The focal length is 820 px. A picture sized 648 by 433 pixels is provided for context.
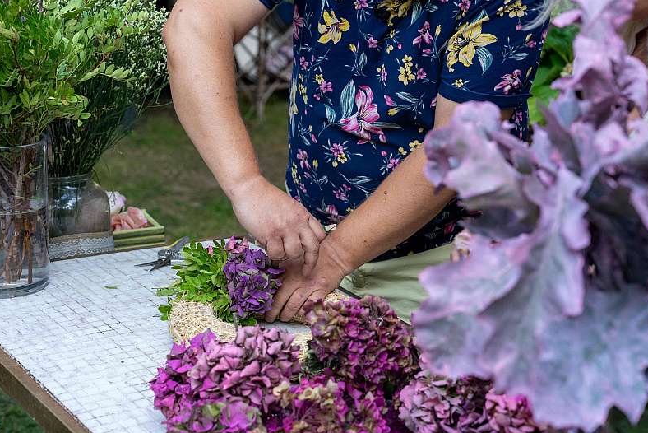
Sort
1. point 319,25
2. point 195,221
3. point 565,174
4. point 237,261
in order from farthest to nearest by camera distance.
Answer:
point 195,221
point 319,25
point 237,261
point 565,174

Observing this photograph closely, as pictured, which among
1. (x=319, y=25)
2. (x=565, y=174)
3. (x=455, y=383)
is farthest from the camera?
(x=319, y=25)

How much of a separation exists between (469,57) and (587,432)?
0.85 m

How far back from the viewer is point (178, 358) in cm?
102

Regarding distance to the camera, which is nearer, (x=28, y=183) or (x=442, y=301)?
(x=442, y=301)

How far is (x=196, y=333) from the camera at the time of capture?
122 centimetres

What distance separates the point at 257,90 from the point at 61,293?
5479 millimetres

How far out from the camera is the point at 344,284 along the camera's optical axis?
5.83 ft

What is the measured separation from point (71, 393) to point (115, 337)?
194 millimetres

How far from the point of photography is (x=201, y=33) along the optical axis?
4.99 ft

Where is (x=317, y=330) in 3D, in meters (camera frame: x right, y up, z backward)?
(-0.01, -0.14, -1.00)

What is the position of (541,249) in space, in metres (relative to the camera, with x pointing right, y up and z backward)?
(0.15, -0.02, -0.56)

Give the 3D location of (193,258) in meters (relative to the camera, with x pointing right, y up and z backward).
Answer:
(-0.22, -0.07, -1.37)

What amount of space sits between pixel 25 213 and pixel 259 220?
45cm

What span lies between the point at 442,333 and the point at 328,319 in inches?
16.0

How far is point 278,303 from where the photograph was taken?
135 centimetres

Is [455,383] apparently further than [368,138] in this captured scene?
No

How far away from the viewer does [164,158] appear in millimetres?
6085

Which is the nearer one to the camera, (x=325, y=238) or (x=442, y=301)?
(x=442, y=301)

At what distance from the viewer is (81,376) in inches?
47.2

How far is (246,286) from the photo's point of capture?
1.30 meters

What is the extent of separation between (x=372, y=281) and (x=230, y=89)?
0.51 meters

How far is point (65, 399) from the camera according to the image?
3.71 ft
